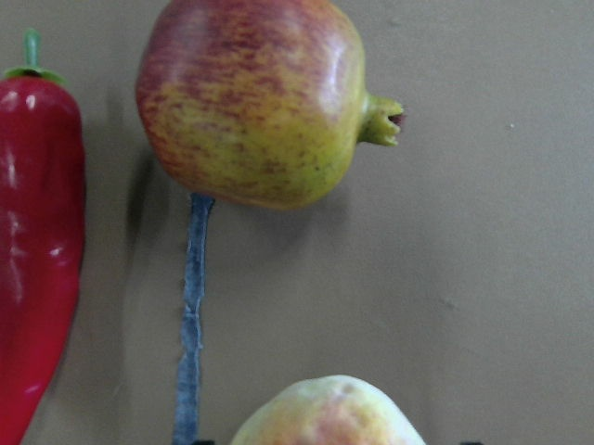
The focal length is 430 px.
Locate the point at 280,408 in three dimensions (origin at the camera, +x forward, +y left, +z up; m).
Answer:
(0.157, 0.006, -0.069)

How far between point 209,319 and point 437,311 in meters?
0.096

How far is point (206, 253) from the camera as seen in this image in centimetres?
18.2

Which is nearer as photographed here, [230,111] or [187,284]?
[230,111]

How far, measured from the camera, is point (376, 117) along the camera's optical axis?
14.1cm

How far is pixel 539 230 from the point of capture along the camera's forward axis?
7.26 inches

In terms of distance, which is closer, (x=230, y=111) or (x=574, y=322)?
(x=230, y=111)

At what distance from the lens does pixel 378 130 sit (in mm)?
143

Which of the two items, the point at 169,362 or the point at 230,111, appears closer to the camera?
the point at 230,111

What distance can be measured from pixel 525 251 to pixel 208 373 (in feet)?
0.471

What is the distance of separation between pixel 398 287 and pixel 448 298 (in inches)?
0.85

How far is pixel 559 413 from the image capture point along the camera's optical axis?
17.8cm

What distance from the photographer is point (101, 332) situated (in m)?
0.178

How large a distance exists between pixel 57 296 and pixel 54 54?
4.21 inches

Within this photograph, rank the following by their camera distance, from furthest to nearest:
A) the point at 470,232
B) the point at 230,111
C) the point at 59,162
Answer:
the point at 470,232, the point at 59,162, the point at 230,111

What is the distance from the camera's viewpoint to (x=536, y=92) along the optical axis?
0.623ft

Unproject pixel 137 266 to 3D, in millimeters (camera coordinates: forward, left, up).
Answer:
(181, 68, -19)

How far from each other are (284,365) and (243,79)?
11.7 centimetres

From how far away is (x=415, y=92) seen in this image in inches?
7.45

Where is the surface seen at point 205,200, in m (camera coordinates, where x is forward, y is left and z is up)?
(0.183, 0.039, 0.009)

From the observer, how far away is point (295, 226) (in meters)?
0.183

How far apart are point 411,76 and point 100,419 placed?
0.196 metres

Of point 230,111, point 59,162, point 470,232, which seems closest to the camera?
point 230,111
